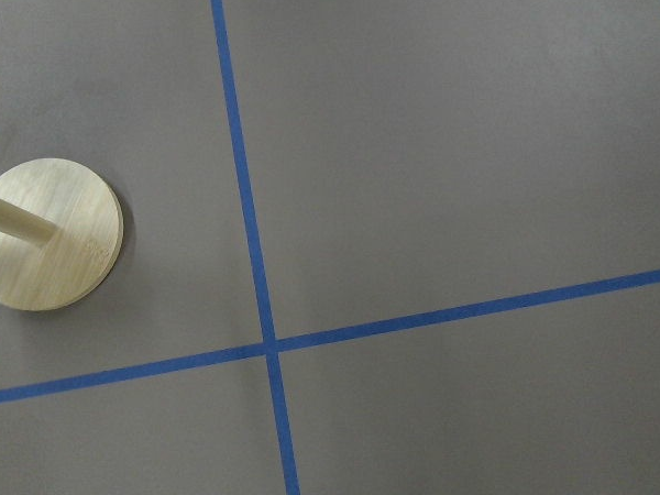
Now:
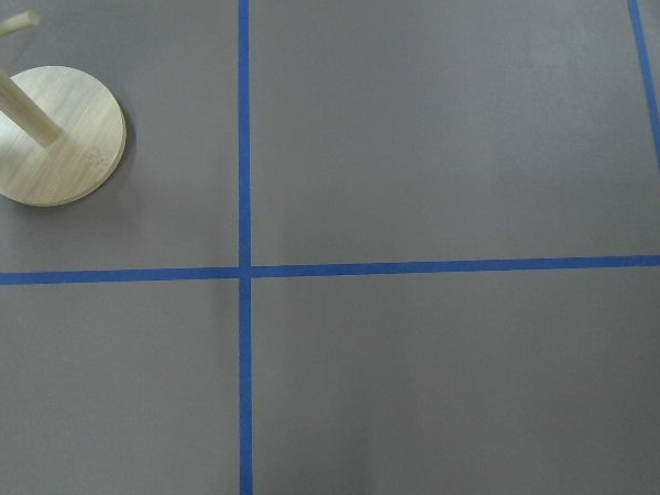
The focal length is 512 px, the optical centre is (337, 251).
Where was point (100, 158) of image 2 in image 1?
[100, 250]
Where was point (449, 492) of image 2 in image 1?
out of view
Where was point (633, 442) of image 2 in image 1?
out of view
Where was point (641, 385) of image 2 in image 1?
out of view
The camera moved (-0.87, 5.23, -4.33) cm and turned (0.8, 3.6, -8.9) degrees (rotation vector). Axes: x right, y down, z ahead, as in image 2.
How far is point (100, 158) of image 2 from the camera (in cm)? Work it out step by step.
In image 1: (100, 250)
Lens distortion: small
With the camera's turn undone = (100, 250) rotated by (-0.8, -3.6, 8.9) degrees = (63, 217)
Shift in y = 217 - 158 = 59 px
Pixels from centre = 217 - 251 = -34 px
Depth = (focal length * move down - pixels from centre * move ahead) / shift = (512 * 5.23 - (-34) * (-4.33)) / 59 = (2677.76 - 147.22) / 59 = 2530.54 / 59 = 42.9 cm
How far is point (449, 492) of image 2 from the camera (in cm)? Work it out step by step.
In image 1: out of view, so can't triangulate
Estimated depth ~ 41.6 cm
